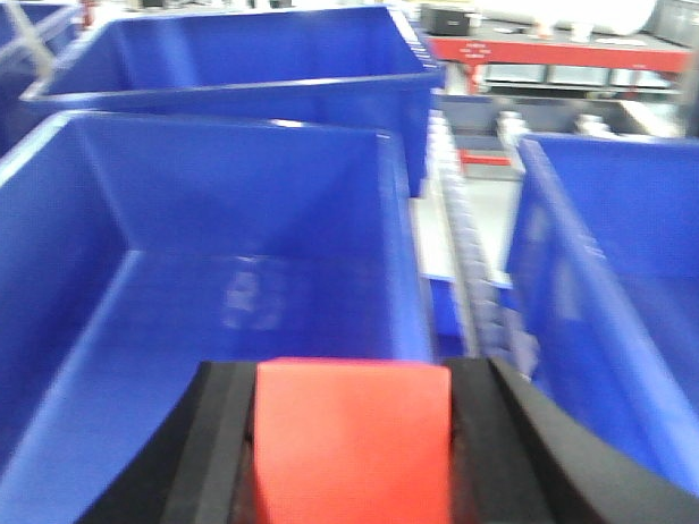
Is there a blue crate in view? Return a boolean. true
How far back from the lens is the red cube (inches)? ~3.8 in
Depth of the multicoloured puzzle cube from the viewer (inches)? no multicoloured puzzle cube in this image
